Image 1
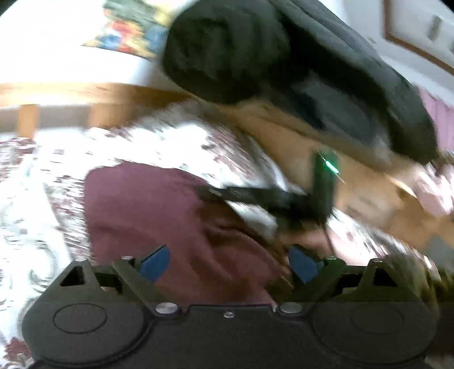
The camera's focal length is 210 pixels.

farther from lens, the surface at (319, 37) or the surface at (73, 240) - the surface at (319, 37)
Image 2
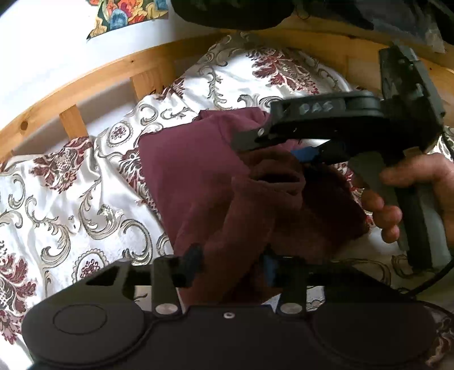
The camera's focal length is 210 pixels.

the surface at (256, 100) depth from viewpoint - 368 millimeters
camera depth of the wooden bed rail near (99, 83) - 356 millimeters
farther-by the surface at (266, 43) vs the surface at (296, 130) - 271 millimeters
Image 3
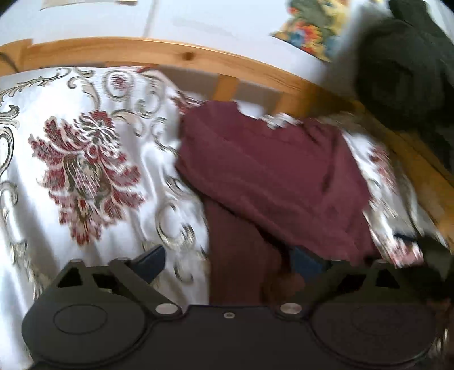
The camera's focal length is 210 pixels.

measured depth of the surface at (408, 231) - 373 millimeters
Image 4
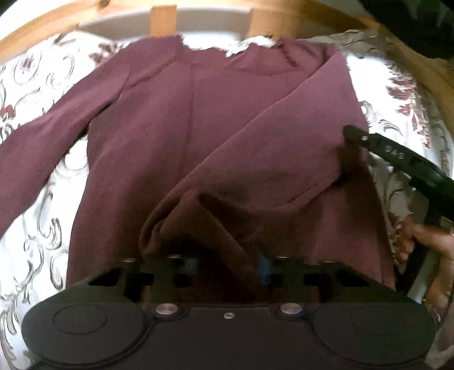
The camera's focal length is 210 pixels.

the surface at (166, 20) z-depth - 274 millimeters
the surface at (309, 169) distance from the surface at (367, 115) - 186 millimeters
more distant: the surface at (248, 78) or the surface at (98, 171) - the surface at (248, 78)
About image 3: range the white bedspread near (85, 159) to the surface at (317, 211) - 363 millimeters
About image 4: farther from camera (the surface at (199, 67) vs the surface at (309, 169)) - the surface at (199, 67)
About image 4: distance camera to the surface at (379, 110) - 257 millimeters
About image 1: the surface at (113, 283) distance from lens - 80 millimeters
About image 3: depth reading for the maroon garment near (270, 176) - 355 millimeters
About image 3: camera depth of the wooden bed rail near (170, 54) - 361 millimeters
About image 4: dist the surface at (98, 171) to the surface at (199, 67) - 198 millimeters
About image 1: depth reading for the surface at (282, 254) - 256 millimeters
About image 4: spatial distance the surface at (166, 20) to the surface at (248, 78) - 210 millimeters
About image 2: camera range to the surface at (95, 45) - 342 millimeters
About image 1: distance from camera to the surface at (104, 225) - 247 millimeters
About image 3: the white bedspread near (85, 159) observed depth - 217 millimeters
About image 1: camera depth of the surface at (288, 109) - 479 millimeters
